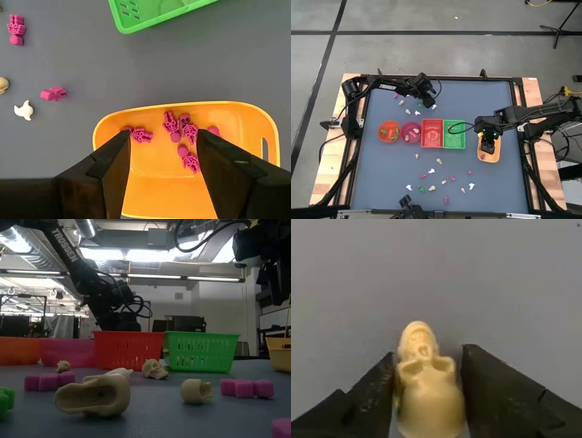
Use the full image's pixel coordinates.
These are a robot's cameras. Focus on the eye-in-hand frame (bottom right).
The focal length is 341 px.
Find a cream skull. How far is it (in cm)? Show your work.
Pixel: (422, 383)
Opposite edges: (396, 382), (459, 382)
Apparent span = 459 - 396 = 63 px
True span ~ 1.7 cm
Depth = focal length * true span / apparent span = 341 * 1.7 / 63 = 9.2 cm
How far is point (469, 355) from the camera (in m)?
0.095
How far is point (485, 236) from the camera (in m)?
0.114
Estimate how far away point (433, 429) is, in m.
0.086
